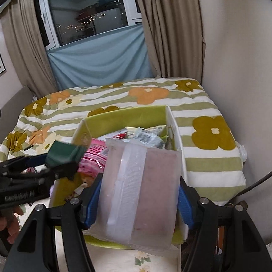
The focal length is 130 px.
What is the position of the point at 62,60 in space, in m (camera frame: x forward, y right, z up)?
(1.186, -0.904, 0.942)

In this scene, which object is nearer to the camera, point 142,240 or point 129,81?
point 142,240

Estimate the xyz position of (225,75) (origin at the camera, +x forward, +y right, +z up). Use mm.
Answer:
(708, 657, 462)

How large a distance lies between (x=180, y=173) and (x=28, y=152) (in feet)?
3.704

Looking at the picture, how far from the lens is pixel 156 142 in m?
0.233

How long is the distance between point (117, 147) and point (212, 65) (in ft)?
3.923

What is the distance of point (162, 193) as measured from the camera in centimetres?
9.0

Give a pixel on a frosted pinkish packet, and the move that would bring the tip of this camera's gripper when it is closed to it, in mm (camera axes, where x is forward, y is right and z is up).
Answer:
[139,194], offset (-39, -1, 1)

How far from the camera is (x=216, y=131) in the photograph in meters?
0.595

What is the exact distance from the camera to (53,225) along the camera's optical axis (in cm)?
6.0

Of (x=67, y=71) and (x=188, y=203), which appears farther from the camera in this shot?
(x=67, y=71)

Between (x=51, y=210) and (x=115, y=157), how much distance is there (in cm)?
6.9

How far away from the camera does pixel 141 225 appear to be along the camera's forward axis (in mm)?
78

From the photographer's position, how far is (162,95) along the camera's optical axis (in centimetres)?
87.6

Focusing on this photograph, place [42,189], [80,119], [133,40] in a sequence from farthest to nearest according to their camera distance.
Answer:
[133,40], [80,119], [42,189]

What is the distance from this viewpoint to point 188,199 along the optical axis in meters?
0.077

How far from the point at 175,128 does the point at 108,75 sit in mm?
1399

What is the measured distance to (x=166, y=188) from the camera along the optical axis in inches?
3.60
